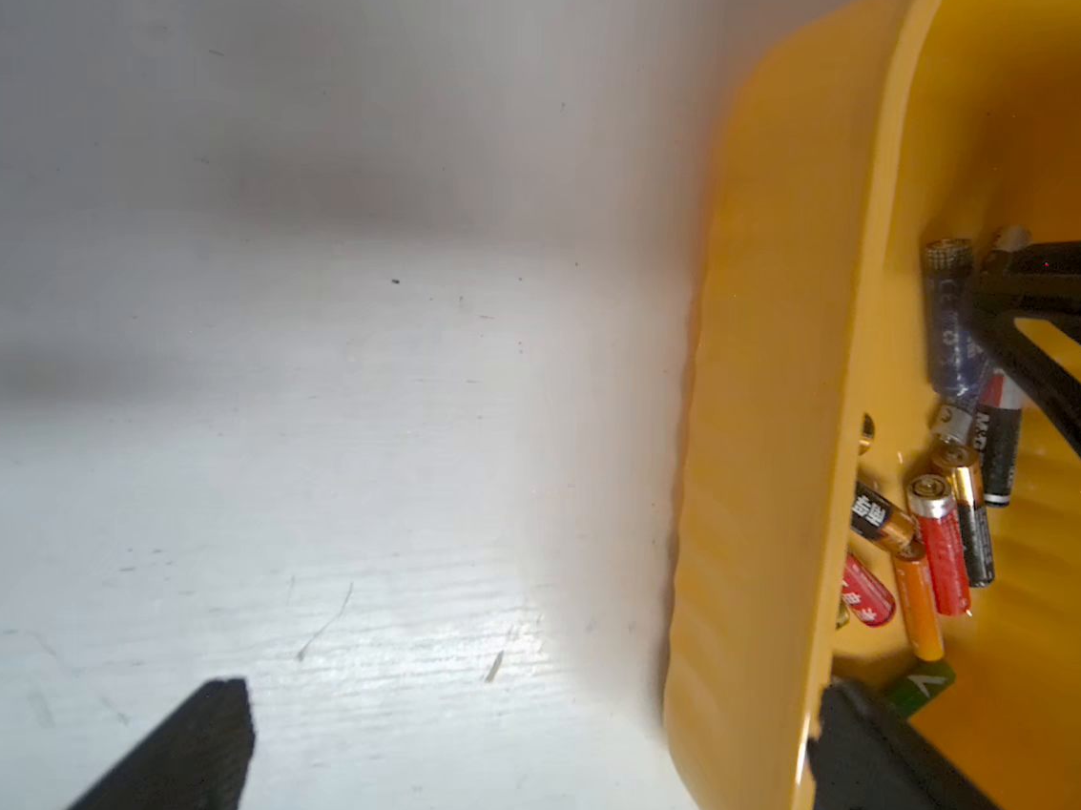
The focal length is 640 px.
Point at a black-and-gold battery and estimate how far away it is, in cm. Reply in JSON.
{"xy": [955, 463], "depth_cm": 22.0}
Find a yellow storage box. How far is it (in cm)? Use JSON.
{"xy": [1063, 85], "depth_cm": 20.0}
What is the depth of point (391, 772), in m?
0.165
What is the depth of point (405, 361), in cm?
15.2
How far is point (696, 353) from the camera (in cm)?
18.4
